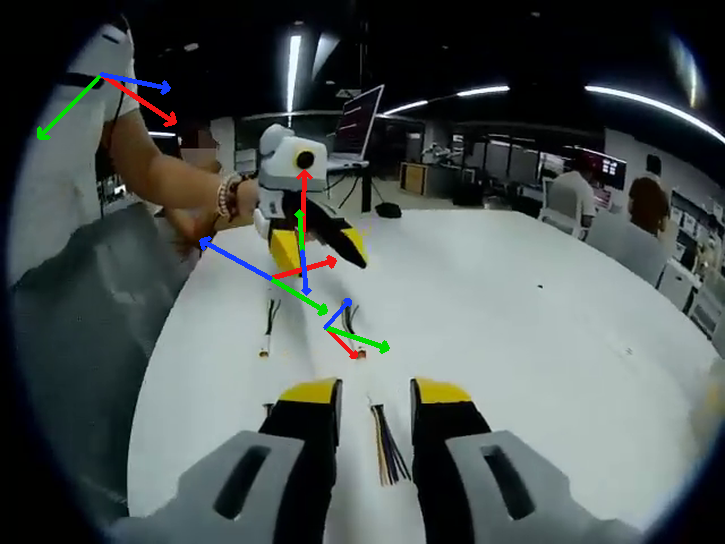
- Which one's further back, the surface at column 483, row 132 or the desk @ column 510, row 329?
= surface at column 483, row 132
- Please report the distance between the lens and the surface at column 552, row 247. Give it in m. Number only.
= 0.553
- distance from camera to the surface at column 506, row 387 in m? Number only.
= 0.188
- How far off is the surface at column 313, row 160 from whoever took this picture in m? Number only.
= 0.251
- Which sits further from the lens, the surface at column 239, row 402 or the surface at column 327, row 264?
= surface at column 327, row 264
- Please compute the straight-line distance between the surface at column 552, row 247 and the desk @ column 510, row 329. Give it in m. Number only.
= 0.484
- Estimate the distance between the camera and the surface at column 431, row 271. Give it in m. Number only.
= 0.392
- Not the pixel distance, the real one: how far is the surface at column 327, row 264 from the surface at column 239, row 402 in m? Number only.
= 0.273
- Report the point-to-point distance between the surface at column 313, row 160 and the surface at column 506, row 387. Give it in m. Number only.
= 0.320
